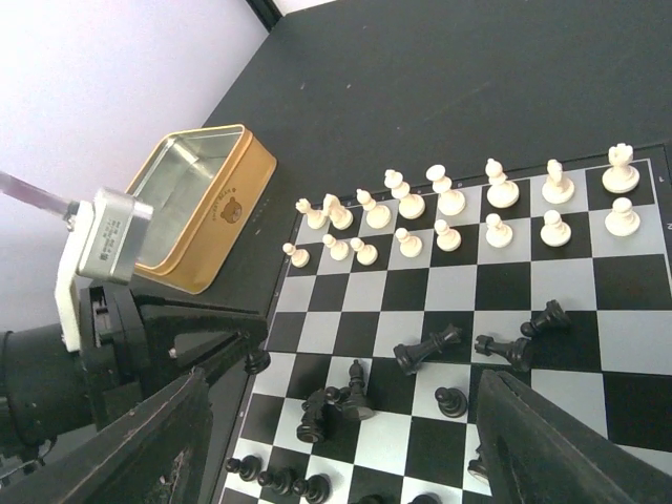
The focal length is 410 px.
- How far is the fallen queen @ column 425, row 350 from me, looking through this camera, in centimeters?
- 23.8 cm.
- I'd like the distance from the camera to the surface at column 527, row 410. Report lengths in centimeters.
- 7.1 cm.
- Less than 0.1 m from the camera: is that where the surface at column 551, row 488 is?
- Yes.
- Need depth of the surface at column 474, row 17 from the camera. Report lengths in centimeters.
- 42.2 cm.
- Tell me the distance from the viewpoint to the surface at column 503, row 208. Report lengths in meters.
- 0.271 m.
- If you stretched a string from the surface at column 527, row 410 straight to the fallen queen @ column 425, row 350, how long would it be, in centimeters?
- 17.0 cm.
